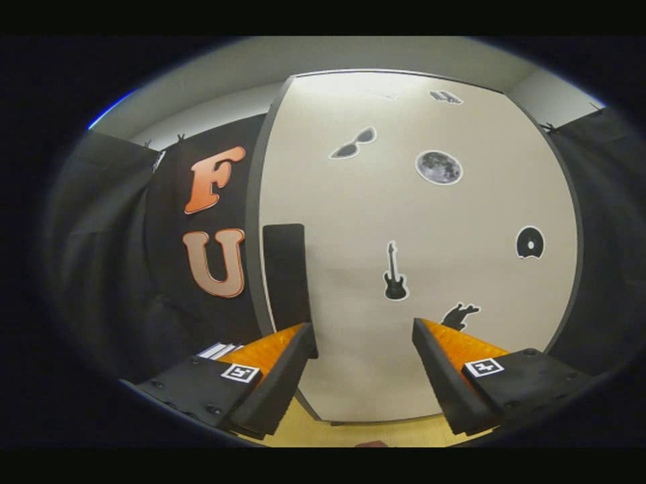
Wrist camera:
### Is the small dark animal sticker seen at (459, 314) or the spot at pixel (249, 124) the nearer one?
the small dark animal sticker seen at (459, 314)

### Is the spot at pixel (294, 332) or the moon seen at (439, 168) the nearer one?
the spot at pixel (294, 332)

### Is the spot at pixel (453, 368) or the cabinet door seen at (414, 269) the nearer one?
the spot at pixel (453, 368)

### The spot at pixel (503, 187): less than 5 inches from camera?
no

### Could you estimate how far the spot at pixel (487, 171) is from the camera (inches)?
7.4 inches

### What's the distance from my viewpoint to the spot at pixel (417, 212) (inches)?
7.8 inches

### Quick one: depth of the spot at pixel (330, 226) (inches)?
8.3 inches

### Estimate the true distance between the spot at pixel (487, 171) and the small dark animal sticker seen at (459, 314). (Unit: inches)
7.4 inches

